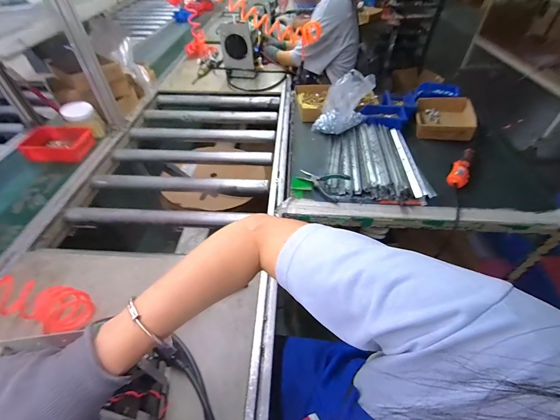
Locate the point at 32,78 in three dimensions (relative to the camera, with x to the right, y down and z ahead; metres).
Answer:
(-1.277, -0.681, 1.417)

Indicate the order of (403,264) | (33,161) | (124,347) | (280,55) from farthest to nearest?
(280,55), (33,161), (124,347), (403,264)

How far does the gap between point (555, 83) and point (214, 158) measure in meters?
2.472

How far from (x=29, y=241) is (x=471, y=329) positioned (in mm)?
947

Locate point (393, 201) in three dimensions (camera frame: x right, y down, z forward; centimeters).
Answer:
(31.4, -2.4, 76.0)

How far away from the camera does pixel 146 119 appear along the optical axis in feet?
3.960

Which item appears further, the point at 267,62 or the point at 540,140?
the point at 540,140

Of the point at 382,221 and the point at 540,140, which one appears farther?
the point at 540,140

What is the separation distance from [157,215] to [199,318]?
34.3cm

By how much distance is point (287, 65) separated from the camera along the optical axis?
1467 mm

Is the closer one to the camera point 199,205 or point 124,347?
point 124,347

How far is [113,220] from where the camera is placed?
2.529 ft

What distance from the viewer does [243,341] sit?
1.776 ft

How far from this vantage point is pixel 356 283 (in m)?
0.222

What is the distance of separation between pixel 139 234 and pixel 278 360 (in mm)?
1096

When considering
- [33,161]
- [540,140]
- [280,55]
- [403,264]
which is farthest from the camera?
[540,140]

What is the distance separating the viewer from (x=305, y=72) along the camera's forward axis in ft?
4.647

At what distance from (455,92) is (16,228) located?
1539 mm

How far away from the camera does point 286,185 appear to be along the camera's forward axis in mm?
821

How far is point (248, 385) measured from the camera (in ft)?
1.604

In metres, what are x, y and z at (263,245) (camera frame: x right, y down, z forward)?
(-0.018, 0.039, 0.305)

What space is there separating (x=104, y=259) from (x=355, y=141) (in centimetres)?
80.7

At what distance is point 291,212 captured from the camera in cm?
74.0
